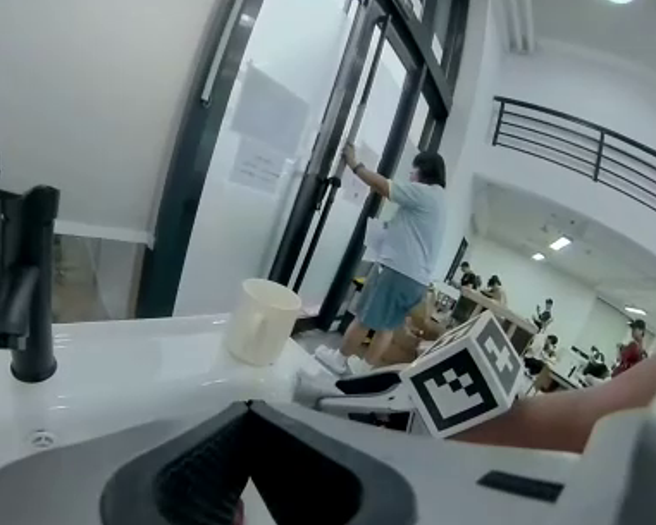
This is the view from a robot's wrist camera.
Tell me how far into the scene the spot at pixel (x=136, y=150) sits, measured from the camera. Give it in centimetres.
73.9 cm
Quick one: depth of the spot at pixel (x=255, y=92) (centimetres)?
101.2 cm
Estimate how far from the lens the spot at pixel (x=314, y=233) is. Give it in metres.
1.673 m
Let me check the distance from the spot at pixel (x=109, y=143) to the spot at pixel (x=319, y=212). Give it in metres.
1.220 m
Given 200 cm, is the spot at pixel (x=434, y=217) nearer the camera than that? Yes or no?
yes
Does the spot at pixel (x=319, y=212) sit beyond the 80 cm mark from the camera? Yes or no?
yes
